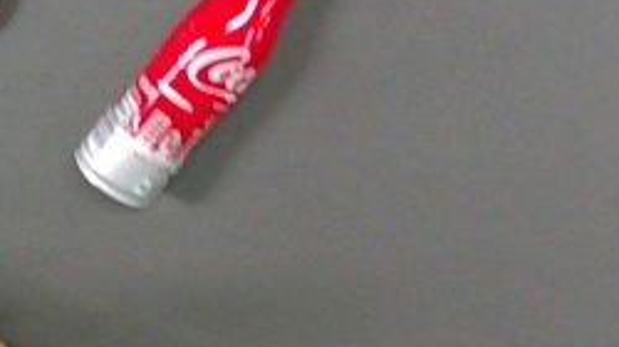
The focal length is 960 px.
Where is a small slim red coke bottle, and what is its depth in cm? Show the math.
Pixel: (214, 55)
Opposite edges: (170, 32), (241, 90)
Size in the image = √((241 - 170)² + (90 - 32)²) = 92 px
Actual size ≈ 5.0 cm
Depth = focal length × actual size / size in the image = 960 × 5.0 / 92 = 52.2 cm
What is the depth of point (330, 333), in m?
0.608
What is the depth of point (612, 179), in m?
0.588
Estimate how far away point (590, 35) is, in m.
0.572
